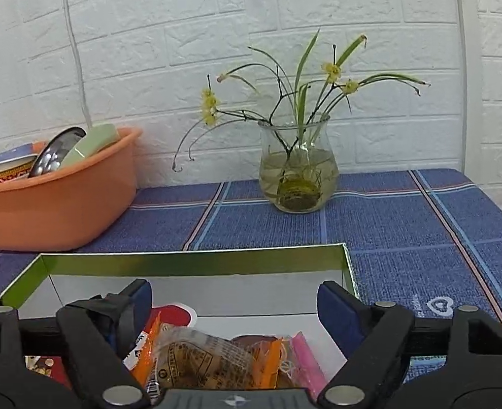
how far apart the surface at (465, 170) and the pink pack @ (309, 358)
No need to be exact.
50 cm
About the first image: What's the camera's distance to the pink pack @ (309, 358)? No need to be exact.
24 cm
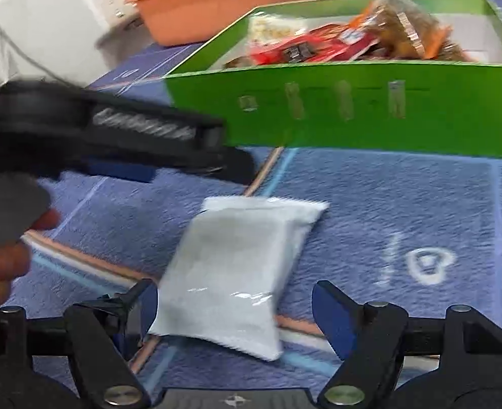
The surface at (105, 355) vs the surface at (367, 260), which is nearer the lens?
the surface at (105, 355)
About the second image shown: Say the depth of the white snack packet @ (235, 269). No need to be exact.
20 cm
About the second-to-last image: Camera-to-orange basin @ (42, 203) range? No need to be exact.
43 cm
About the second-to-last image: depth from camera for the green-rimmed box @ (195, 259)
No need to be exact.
30 cm
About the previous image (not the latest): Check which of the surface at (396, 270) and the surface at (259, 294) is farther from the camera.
the surface at (396, 270)
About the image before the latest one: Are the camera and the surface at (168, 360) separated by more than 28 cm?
no
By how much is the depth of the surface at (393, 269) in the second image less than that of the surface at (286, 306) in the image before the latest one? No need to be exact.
12 cm
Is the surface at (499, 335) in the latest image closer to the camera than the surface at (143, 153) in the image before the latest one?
yes
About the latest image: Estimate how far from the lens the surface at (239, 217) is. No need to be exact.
22 cm
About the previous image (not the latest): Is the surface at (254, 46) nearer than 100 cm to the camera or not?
yes
